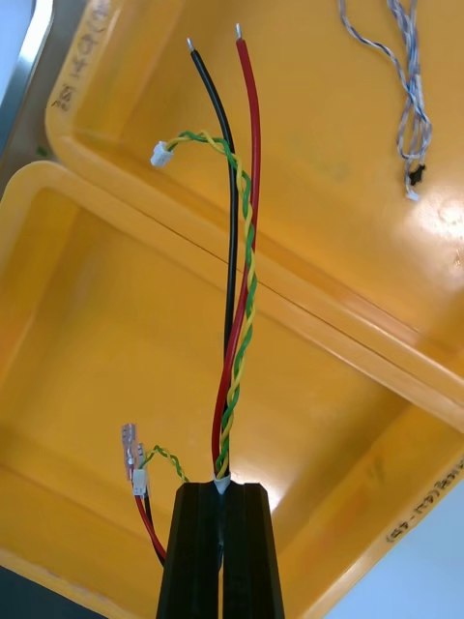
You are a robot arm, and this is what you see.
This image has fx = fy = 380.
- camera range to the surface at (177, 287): 12 in
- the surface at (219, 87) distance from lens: 10 in
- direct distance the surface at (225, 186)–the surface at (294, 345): 5 in
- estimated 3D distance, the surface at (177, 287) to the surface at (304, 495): 9 in
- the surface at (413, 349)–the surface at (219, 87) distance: 8 in
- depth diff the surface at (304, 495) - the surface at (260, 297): 5 in
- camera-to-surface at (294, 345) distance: 12 in
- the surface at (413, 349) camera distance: 9 in
